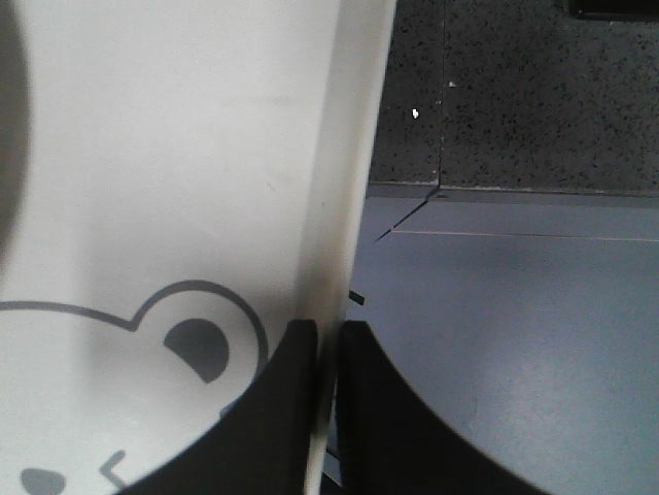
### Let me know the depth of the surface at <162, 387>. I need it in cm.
roughly 13.6 centimetres

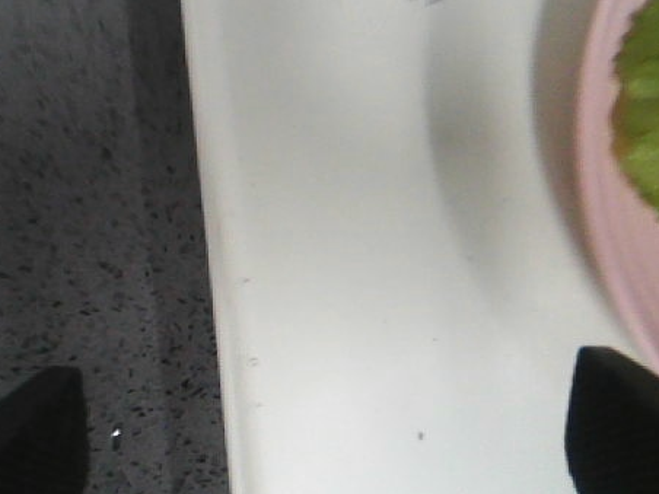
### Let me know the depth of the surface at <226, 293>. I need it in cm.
roughly 18.9 centimetres

